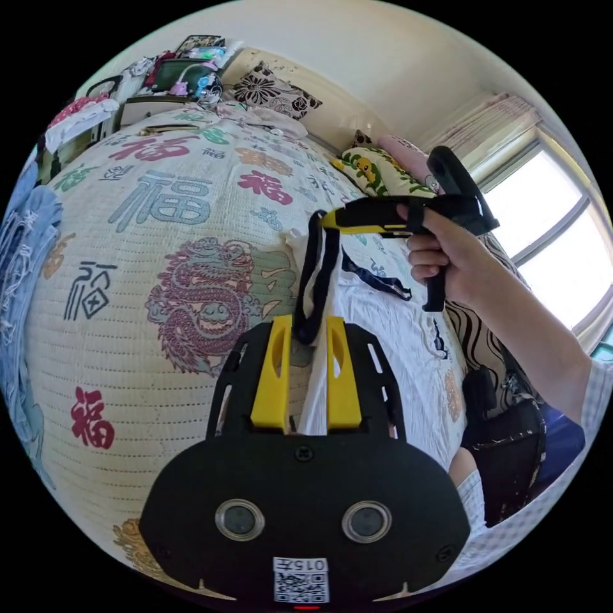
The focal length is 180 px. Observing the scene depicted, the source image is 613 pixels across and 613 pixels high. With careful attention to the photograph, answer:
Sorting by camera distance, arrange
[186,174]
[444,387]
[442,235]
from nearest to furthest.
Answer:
[442,235] → [186,174] → [444,387]

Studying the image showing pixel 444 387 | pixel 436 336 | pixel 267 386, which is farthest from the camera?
pixel 436 336

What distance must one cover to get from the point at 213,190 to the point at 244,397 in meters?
0.29

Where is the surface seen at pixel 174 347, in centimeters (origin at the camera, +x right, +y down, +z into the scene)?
(-10.3, 2.6, 11.4)

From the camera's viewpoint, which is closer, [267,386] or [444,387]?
[267,386]

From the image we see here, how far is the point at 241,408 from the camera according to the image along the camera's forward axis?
0.06 m

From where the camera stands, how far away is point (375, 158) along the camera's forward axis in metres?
0.75

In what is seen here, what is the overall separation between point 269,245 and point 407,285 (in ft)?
1.35

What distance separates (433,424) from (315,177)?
71.9 cm

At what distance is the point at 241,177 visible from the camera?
0.26 meters

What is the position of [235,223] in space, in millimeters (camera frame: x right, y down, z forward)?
(-94, -116, 205)

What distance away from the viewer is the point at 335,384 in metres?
0.07

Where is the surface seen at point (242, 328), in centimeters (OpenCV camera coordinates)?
(-5.9, 1.4, 15.4)

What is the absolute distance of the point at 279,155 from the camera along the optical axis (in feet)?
1.44

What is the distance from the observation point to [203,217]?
0.594 ft

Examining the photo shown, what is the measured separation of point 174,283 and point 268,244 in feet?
0.41

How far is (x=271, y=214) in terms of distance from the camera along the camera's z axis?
25.3 cm

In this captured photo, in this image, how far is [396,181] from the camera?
731 mm

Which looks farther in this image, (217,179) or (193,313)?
(217,179)

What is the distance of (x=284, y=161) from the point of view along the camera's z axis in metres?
0.42

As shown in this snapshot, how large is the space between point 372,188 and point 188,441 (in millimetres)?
1145

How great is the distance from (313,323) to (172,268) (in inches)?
5.71

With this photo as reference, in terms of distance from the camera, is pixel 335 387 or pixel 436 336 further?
pixel 436 336
